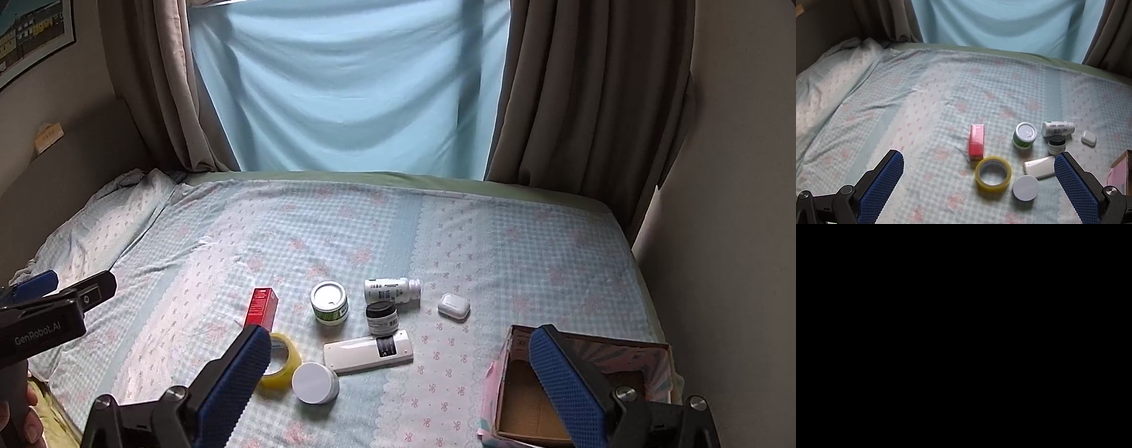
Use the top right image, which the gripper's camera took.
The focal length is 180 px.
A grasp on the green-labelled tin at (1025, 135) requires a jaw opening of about 6.7cm.
